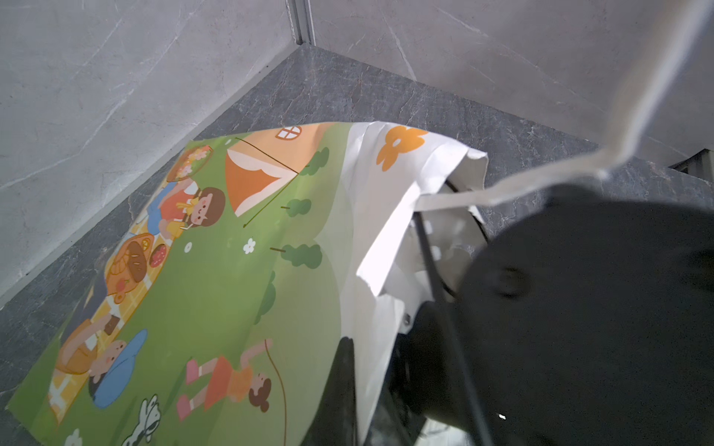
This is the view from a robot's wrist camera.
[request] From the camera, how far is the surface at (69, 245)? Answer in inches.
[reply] 12.7in
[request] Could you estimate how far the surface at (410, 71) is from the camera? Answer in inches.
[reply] 20.5in
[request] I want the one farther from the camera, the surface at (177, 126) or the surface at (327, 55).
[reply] the surface at (327, 55)
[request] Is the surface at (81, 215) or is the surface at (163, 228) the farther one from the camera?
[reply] the surface at (81, 215)
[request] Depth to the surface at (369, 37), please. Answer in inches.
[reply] 20.3in
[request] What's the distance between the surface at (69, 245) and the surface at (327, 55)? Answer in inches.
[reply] 19.5in
